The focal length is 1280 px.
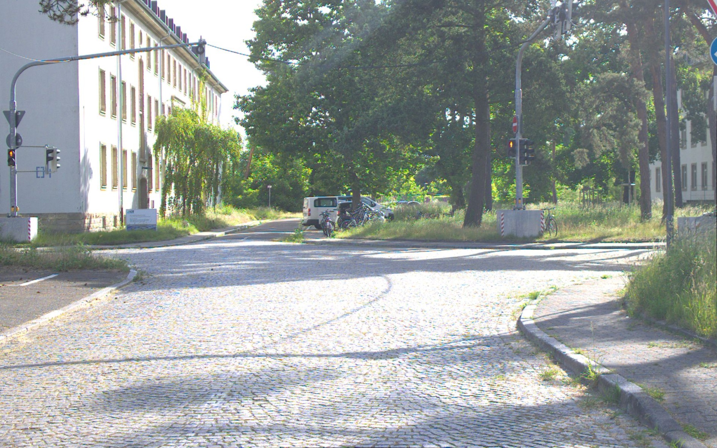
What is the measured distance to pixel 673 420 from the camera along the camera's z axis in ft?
28.3

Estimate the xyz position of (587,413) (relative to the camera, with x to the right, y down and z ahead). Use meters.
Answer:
(1.69, 1.41, 9.35)

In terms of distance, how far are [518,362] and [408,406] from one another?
9.32ft

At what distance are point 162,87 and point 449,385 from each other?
65615 mm

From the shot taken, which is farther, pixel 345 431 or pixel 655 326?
pixel 655 326

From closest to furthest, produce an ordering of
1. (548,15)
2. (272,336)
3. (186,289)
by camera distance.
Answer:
(272,336) → (186,289) → (548,15)

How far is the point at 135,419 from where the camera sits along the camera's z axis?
8902mm

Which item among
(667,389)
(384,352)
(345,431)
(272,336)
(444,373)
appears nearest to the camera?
(345,431)

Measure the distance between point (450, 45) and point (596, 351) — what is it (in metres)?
35.5

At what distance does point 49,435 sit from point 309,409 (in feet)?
6.16

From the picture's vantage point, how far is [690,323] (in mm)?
13318

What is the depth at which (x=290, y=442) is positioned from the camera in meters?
8.02

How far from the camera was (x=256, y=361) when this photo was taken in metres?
12.0

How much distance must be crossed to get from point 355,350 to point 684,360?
11.0 ft

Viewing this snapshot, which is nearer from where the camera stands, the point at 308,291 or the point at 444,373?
the point at 444,373

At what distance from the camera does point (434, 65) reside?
47.7 m

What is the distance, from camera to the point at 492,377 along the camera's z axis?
36.2 ft

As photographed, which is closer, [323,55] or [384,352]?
[384,352]

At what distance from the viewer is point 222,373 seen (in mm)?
11173

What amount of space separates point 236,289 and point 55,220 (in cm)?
3459

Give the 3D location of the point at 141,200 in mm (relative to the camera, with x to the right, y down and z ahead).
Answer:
(-11235, -975, 66875)

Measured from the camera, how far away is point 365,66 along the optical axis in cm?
6037

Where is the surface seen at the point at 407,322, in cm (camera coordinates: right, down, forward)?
(64, 127, 1589)
